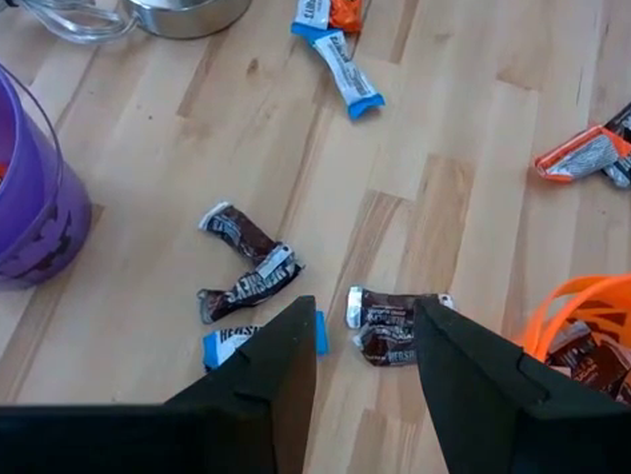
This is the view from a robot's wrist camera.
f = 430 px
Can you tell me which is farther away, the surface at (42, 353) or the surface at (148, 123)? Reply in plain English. The surface at (148, 123), by depth.
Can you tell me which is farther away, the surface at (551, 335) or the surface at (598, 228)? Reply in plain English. The surface at (598, 228), by depth.
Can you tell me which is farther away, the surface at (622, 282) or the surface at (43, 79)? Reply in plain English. The surface at (43, 79), by depth.
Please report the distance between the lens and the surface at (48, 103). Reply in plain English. Maybe 15.0 inches.
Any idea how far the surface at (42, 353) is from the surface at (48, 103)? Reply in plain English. 8.4 inches
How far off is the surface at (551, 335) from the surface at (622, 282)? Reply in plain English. Looks like 2.1 inches.
